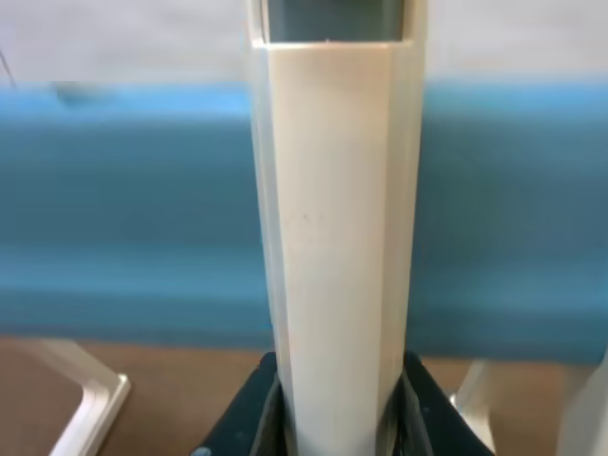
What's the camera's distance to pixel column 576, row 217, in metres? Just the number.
0.085
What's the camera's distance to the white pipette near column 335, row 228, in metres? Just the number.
0.060
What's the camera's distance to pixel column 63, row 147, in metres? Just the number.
0.108
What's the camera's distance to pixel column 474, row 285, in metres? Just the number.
0.099
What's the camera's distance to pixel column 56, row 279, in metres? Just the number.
0.127
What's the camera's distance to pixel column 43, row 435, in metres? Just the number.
0.339
